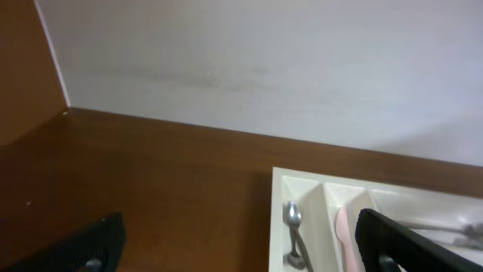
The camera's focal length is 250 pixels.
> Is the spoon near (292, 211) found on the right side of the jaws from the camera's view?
Yes
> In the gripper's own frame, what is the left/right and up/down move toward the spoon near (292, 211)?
Right 0.085 m / down 0.225 m
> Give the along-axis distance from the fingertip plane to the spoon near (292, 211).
Approximately 0.246 m
